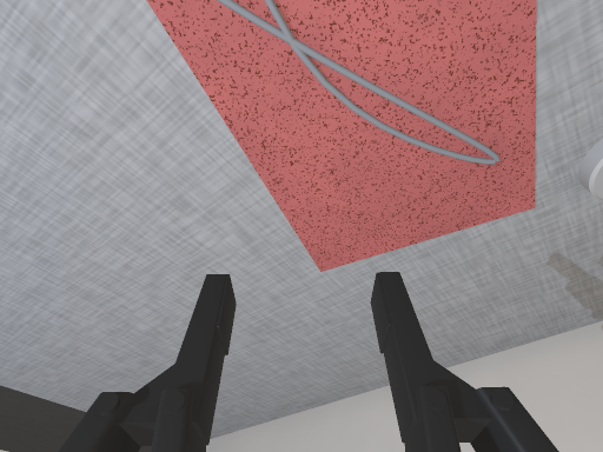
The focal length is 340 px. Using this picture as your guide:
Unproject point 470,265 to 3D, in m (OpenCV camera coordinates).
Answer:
(0.238, 0.056, 0.482)

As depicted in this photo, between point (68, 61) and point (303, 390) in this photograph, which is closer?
point (68, 61)

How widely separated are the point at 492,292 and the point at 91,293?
2.002ft

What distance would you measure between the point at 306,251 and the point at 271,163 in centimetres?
14.4

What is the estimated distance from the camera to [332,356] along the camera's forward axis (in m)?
0.65

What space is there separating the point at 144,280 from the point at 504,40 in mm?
509

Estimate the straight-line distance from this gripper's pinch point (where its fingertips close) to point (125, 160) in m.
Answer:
0.33

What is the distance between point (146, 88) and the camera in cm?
31.4

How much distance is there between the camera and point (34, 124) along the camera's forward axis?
1.101ft

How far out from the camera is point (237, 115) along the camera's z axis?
1.083 ft

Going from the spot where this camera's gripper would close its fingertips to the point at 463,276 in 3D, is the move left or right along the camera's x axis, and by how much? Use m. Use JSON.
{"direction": "right", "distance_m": 0.235}

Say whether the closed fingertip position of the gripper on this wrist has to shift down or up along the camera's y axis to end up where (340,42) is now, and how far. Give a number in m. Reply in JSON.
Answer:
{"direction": "up", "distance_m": 0.175}

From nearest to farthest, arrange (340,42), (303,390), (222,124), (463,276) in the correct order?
1. (340,42)
2. (222,124)
3. (463,276)
4. (303,390)

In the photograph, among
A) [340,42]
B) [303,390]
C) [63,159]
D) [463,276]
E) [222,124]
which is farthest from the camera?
[303,390]

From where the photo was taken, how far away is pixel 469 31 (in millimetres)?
283

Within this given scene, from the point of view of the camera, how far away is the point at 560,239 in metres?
0.45

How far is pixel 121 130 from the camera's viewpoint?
1.118 feet

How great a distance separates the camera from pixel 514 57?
0.30 m

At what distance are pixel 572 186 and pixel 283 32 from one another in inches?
14.29

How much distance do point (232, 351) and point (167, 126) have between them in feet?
1.47

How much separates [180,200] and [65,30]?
0.18 meters

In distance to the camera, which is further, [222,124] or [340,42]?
[222,124]

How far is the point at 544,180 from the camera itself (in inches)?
15.22

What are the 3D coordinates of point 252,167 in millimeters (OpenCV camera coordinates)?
(-53, -63, 371)

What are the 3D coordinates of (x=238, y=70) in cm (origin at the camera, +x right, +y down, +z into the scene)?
(-5.6, -13.7, 30.2)

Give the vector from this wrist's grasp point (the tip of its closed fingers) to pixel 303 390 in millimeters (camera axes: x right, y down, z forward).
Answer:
(3, 341, 640)

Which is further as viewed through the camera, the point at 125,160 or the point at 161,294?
the point at 161,294
